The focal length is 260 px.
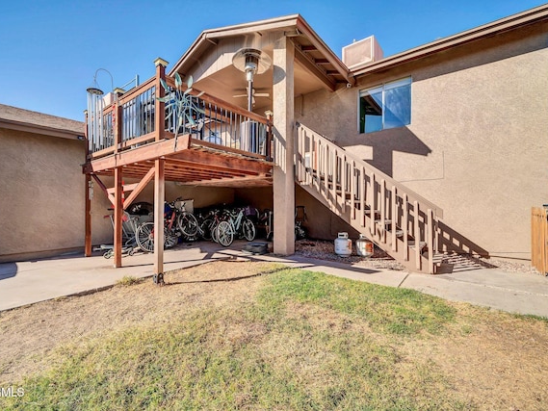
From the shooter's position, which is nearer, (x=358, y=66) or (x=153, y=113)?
(x=153, y=113)

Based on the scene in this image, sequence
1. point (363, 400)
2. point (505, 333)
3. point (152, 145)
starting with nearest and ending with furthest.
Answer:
point (363, 400) < point (505, 333) < point (152, 145)

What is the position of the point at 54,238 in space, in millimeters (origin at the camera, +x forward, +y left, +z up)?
(6100, 5350, -798)

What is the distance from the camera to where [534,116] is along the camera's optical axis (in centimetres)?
524

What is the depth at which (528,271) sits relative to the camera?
190 inches

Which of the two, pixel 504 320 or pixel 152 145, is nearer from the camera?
pixel 504 320

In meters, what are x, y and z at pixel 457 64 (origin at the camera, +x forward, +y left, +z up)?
(6.00, -4.09, 3.16)

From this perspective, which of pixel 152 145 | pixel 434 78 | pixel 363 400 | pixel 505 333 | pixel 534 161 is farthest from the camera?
pixel 434 78

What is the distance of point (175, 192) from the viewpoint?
870cm

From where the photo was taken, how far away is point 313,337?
2432 millimetres

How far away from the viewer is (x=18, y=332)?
244cm

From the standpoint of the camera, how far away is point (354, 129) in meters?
7.41

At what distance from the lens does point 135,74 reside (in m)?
4.78

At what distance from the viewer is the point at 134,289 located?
375cm

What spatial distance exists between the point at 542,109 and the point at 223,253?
23.3 feet

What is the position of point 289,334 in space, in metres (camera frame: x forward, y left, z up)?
(2.48, -0.14, -1.23)

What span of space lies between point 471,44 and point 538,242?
14.0ft

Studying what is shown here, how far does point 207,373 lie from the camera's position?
1873 millimetres

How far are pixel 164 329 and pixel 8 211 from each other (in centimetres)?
566

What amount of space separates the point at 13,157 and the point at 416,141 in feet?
30.6

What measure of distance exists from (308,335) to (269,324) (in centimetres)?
43

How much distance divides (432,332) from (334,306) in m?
0.98

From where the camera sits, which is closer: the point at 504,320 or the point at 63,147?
the point at 504,320
